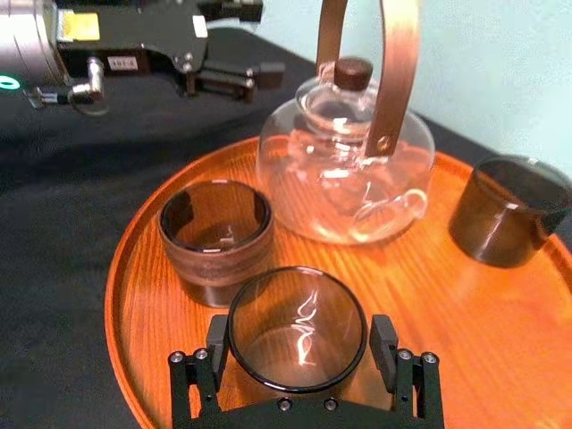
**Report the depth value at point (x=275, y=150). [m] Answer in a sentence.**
The distance from the camera to point (x=275, y=150) is 0.26 m.

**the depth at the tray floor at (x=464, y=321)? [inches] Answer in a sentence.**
The distance from the camera to the tray floor at (x=464, y=321) is 9 in.

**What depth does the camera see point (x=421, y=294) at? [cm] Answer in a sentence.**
Point (x=421, y=294) is at a depth of 25 cm.

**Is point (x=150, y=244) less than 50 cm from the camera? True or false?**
True

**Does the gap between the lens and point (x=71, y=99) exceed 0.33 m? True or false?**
False

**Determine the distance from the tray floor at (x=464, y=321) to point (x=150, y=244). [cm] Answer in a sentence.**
In the real scene, the tray floor at (x=464, y=321) and point (x=150, y=244) are separated by 23 cm, point to point.

